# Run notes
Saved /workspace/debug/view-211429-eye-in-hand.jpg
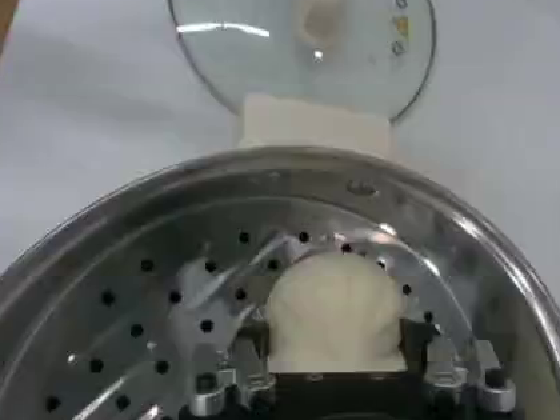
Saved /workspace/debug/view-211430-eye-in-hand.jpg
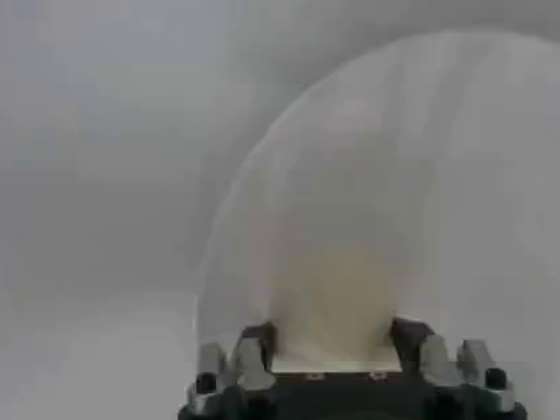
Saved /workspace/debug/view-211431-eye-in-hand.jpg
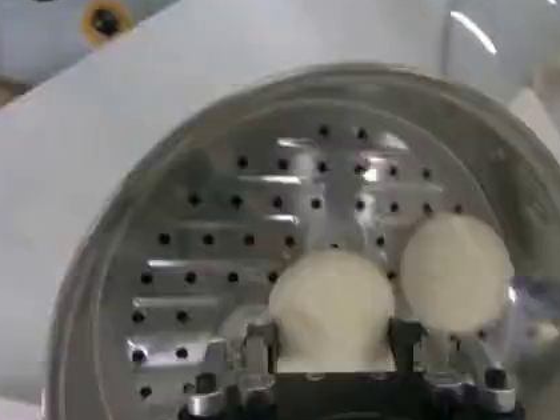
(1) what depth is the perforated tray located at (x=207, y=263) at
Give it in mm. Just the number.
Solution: 260
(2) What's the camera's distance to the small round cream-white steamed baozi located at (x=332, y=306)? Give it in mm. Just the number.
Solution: 178
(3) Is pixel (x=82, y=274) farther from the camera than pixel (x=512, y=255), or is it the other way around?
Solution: pixel (x=512, y=255)
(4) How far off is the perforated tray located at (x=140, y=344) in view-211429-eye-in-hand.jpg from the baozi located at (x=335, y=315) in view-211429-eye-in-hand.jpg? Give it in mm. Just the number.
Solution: 110
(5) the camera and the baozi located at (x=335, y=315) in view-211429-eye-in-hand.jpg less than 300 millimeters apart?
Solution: Yes
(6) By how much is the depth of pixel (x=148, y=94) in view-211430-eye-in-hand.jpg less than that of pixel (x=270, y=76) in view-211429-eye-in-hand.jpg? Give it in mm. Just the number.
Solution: 198
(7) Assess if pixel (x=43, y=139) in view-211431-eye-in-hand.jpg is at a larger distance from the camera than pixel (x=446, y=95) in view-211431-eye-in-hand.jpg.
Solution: Yes
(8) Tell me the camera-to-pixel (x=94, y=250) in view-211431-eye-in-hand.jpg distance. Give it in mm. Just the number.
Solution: 186
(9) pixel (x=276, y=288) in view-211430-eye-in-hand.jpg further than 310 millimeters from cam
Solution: No
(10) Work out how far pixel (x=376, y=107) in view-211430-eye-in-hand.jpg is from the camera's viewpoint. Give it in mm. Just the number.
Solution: 224
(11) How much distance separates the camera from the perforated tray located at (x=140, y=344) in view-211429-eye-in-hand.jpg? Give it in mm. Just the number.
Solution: 226
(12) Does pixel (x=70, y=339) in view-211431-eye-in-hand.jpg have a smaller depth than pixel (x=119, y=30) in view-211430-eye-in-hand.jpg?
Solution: Yes
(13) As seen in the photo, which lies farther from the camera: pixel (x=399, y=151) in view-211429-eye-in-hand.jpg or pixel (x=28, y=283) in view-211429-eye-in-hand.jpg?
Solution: pixel (x=399, y=151) in view-211429-eye-in-hand.jpg
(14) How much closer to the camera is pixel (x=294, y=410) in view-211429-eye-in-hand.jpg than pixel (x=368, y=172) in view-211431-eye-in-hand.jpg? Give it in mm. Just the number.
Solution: 160
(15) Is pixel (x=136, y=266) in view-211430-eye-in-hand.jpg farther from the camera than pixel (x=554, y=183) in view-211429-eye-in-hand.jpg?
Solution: No
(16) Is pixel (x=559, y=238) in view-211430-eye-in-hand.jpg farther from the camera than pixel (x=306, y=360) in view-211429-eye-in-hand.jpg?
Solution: Yes
